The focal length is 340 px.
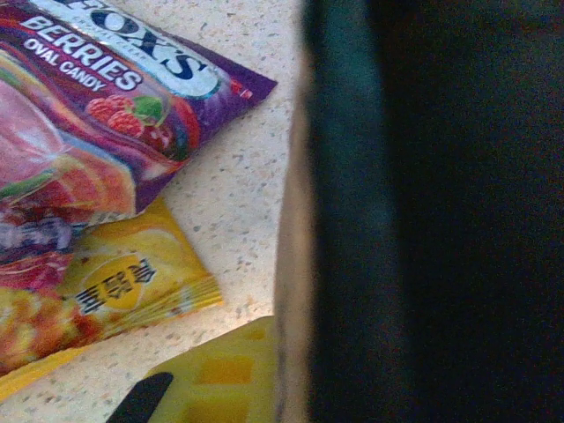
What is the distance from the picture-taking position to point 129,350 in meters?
0.155

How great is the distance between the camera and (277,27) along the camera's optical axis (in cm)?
21.0

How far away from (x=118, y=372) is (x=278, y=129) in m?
0.142

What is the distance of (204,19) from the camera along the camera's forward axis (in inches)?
8.22

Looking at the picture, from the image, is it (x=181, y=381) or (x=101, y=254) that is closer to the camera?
(x=181, y=381)

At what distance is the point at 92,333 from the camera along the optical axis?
0.453 ft

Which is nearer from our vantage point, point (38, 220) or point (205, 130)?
point (38, 220)

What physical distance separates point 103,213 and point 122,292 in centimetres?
3.4

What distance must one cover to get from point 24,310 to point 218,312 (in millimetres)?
78

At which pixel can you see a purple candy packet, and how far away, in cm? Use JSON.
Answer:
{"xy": [97, 115], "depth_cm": 13.7}

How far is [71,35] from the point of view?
0.145 m

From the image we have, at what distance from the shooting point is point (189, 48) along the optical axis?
17.6 centimetres

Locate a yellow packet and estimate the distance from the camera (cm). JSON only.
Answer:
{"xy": [115, 291], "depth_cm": 14.1}

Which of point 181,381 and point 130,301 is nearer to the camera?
point 181,381

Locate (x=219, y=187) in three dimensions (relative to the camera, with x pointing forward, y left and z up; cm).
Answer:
(17.8, 3.2, 1.2)

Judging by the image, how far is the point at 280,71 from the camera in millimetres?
200

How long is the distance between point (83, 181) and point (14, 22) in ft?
0.264

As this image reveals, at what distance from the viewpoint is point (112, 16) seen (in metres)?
0.163

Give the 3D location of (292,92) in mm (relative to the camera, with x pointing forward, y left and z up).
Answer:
(196, -6, 68)
